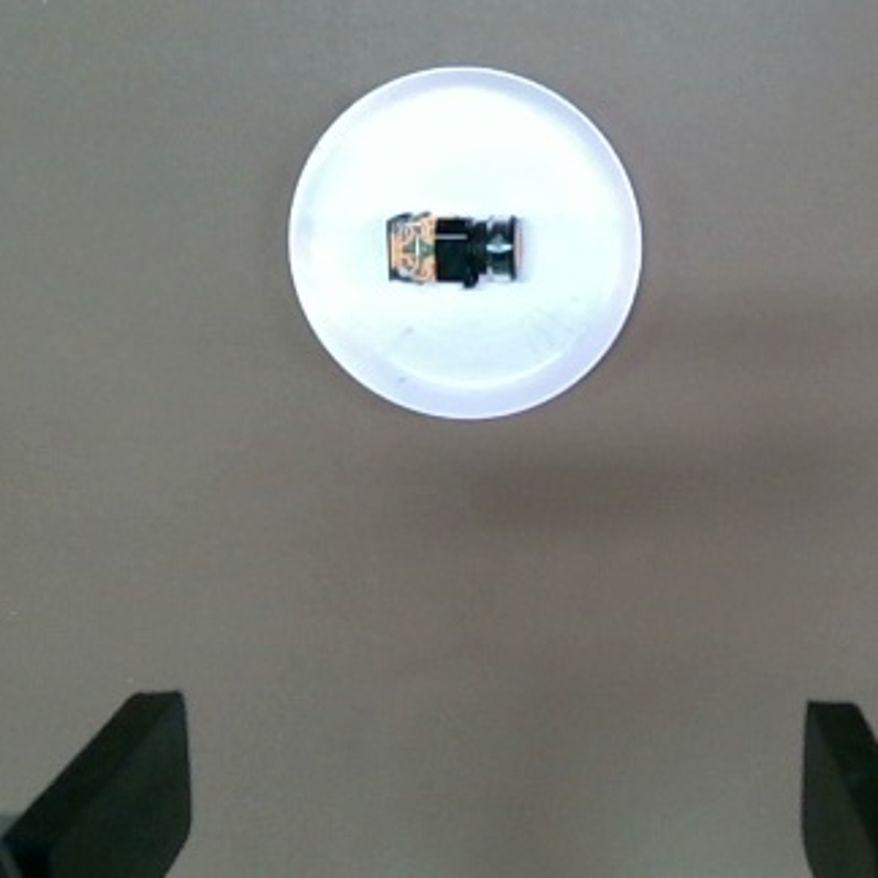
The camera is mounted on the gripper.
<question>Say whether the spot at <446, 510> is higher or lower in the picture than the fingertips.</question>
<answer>Higher</answer>
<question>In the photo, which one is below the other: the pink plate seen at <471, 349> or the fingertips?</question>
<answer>The fingertips</answer>
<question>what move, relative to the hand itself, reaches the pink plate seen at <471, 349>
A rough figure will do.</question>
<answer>Left: 2 inches, up: 0 inches and forward: 17 inches</answer>
